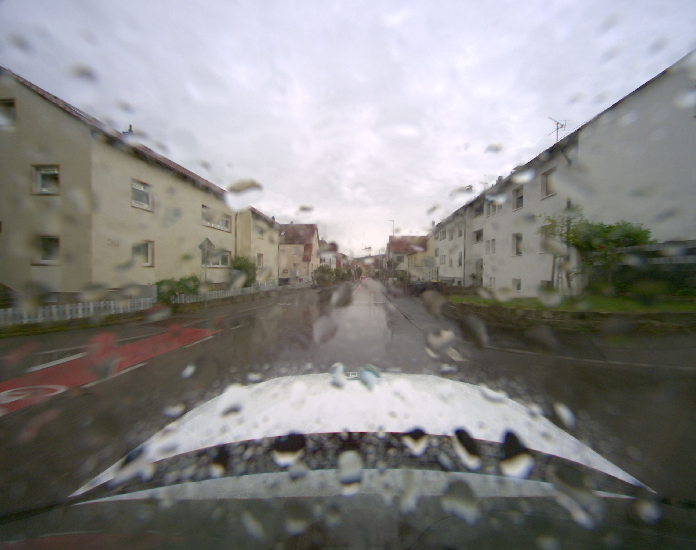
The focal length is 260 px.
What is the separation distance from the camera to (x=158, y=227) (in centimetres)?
1376

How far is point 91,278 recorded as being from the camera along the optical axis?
34.6 feet

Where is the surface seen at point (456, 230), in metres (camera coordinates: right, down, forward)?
(9.77, -4.01, 24.61)

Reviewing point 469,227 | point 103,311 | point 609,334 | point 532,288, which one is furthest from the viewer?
point 469,227

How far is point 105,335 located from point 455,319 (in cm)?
943

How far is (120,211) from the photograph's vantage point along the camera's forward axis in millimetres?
11651

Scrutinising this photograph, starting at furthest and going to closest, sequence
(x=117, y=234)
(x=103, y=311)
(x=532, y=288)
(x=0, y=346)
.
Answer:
(x=532, y=288), (x=117, y=234), (x=103, y=311), (x=0, y=346)

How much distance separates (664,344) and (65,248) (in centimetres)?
1839

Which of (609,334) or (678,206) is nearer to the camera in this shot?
(609,334)

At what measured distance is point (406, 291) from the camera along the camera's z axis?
2036 cm

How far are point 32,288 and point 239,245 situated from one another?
493 inches

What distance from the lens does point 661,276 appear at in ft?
24.9

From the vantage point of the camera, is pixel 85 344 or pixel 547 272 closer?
pixel 85 344

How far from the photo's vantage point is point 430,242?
40440 mm

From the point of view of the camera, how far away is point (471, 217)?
21739 millimetres

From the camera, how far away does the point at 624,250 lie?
848 centimetres

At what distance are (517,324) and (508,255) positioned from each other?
449 inches

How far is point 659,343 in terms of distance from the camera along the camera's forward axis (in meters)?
4.72

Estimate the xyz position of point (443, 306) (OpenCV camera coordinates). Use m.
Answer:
(3.51, 1.27, 10.05)

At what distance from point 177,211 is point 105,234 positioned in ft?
15.2

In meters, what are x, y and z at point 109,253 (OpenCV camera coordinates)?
(-10.46, -0.85, 11.18)

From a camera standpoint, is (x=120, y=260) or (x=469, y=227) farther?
(x=469, y=227)

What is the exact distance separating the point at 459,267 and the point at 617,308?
18.2 metres
